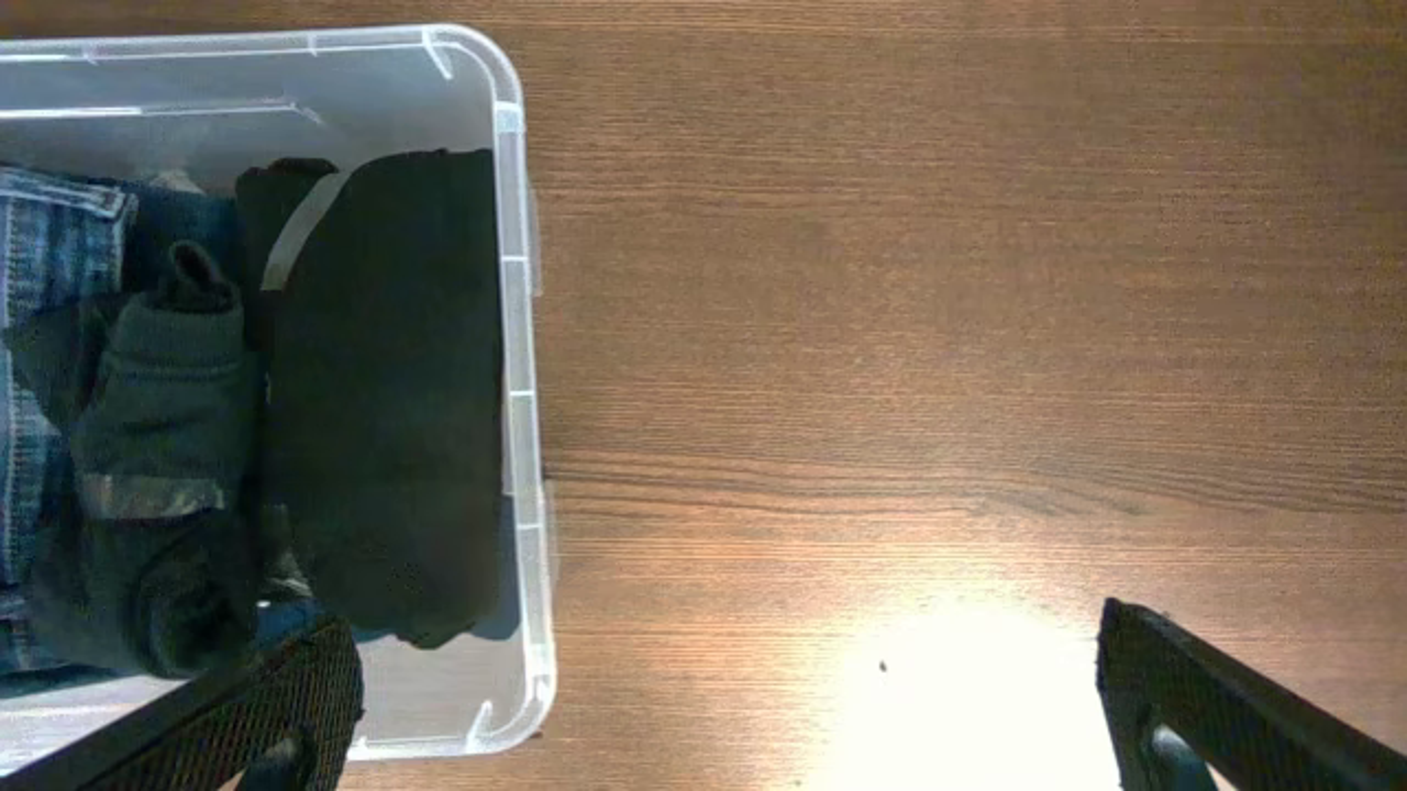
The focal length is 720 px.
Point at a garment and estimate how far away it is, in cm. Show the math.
Location: (383, 436)
Endpoints: (373, 163), (386, 626)
Size in pixels = sqrt((386 - 373)**2 + (626 - 163)**2) = 463 px
Actual size ~ 17.8 cm
Distance = focal length * actual size / size in pixels = 720 * 17.8 / 463 = 27.7 cm
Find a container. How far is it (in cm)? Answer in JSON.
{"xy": [128, 108], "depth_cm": 29.0}
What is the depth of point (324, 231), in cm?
26.6
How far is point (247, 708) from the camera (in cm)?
7.1
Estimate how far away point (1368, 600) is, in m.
0.423
